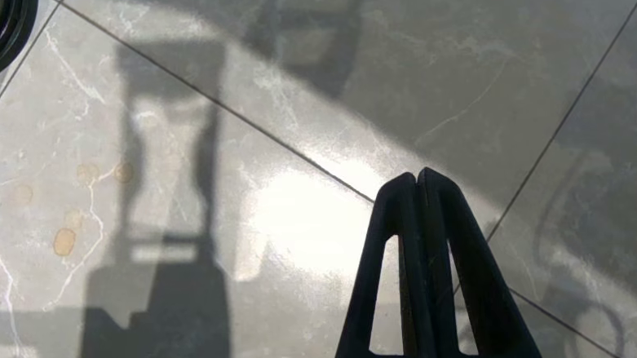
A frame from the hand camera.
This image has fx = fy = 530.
[request] How far into the scene is point [530, 11], counting from the camera (mm)? Tell me briefly.
[reply] From the lens, point [530, 11] is about 601 millimeters away.
[request] How long would a straight line from point [561, 213] to point [247, 86] be (mm)? Tell me briefly.
[reply] Between point [561, 213] and point [247, 86], the distance is 397 millimeters.
[request] Estimate how far from the lens point [544, 148] is. Use mm. Tell me briefly.
[reply] In camera coordinates, point [544, 148] has a depth of 583 millimeters.
[request] How far are point [572, 223] and point [544, 148] from each other (mm)? Tell me briefly.
[reply] The actual distance between point [572, 223] and point [544, 148] is close to 91 millimeters.
[request] State how much farther from the camera point [38, 7] is than point [572, 223]. Use mm. Tell me briefly.
[reply] Along the optical axis, point [38, 7] is offset behind point [572, 223] by 125 millimeters.
[request] Let me check the distance from point [530, 11] to point [38, 7]. Use mm. Tell me briefly.
[reply] Measured point to point, point [530, 11] and point [38, 7] are 597 millimeters apart.
[request] Work out how far point [214, 216] is from the camera's viewpoint. Use mm. Tell me briefly.
[reply] The estimated depth of point [214, 216] from the camera is 638 millimeters.
